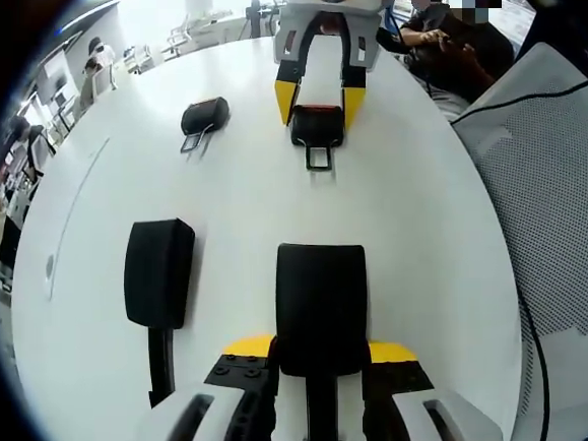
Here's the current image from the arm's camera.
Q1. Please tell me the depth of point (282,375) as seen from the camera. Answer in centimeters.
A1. About 10.4 centimeters.

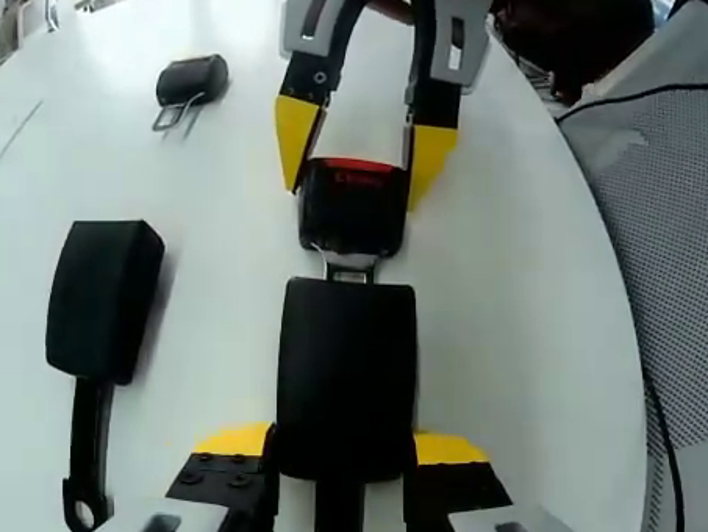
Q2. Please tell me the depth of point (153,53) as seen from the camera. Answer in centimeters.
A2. About 24.4 centimeters.

